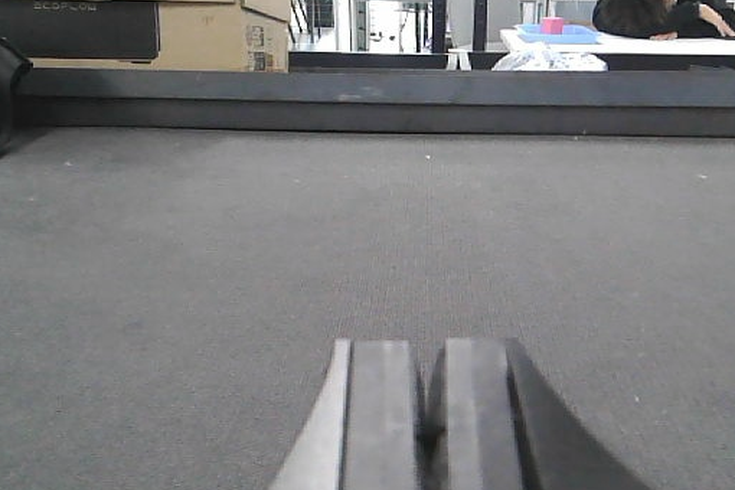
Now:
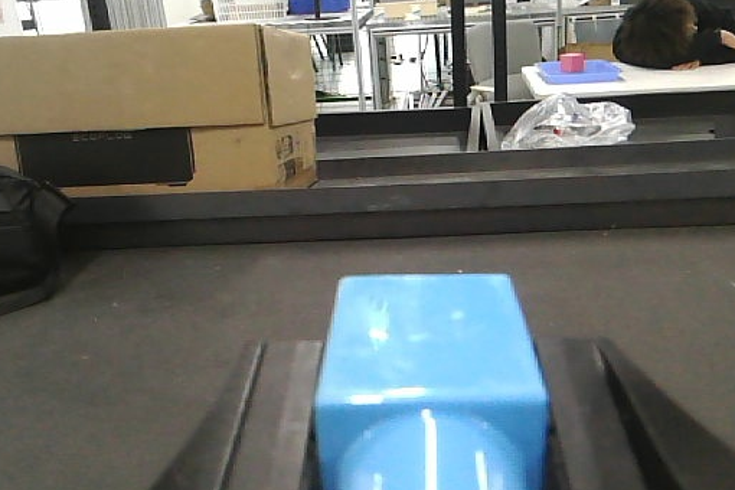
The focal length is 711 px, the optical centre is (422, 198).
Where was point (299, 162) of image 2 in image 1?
[269, 59]
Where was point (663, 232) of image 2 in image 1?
[633, 139]
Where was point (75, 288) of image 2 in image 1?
[26, 151]
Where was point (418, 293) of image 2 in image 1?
moved
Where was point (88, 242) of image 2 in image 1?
[44, 117]
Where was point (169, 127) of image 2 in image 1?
out of view
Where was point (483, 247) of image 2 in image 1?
[452, 141]
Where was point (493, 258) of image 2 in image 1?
[462, 149]
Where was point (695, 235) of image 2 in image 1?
[664, 142]
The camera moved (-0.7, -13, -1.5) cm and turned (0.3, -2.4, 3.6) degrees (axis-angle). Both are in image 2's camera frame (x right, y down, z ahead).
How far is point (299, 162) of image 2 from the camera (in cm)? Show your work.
Match in image 1: (269, 59)
Lens distortion: small
With the camera's turn undone = (269, 59) rotated by (-0.3, 2.4, -3.6) degrees = (292, 73)
Shift in y = 73 - 162 = -89 px
Pixels from centre = 73 - 198 = -125 px
Depth = (focal length · move down - pixels from centre · move ahead) / shift = (711 · (-13) - (-125) · (-1.5)) / (-89) = (-9243 - 187.5) / (-89) = -9430.5 / (-89) = 106.0 cm
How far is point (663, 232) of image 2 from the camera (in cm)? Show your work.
Match in image 1: (633, 139)
Lens distortion: small
With the camera's turn undone = (633, 139) rotated by (-0.3, 2.4, -3.6) degrees = (662, 128)
Shift in y = 128 - 232 = -104 px
Pixels from centre = 128 - 198 = -70 px
Depth = (focal length · move down - pixels from centre · move ahead) / shift = (711 · (-13) - (-70) · (-1.5)) / (-104) = (-9243 - 105) / (-104) = -9348 / (-104) = 89.9 cm
